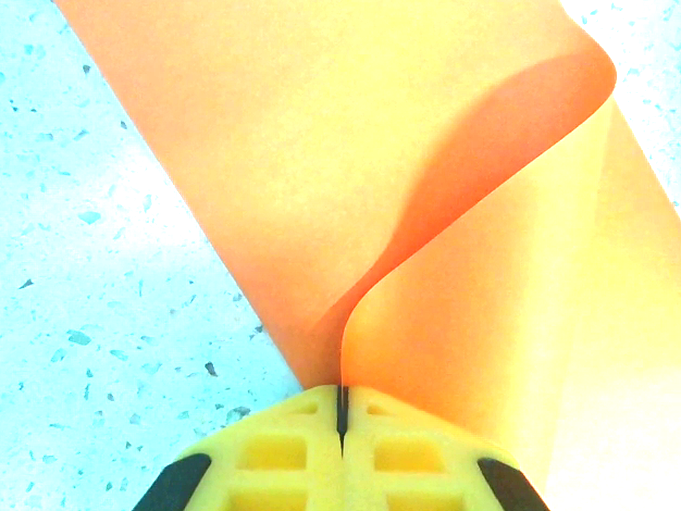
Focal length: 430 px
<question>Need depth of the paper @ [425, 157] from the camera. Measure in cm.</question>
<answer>9.3 cm</answer>
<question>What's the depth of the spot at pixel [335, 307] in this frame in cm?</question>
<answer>9.3 cm</answer>
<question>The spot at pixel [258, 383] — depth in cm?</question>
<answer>9.4 cm</answer>
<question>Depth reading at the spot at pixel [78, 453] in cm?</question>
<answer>9.3 cm</answer>
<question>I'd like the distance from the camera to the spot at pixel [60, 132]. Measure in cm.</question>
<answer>9.0 cm</answer>
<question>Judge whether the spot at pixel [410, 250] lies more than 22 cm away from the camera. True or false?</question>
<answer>false</answer>
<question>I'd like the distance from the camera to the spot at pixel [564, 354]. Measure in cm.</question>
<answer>9.3 cm</answer>
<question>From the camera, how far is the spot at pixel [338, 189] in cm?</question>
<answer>9.2 cm</answer>
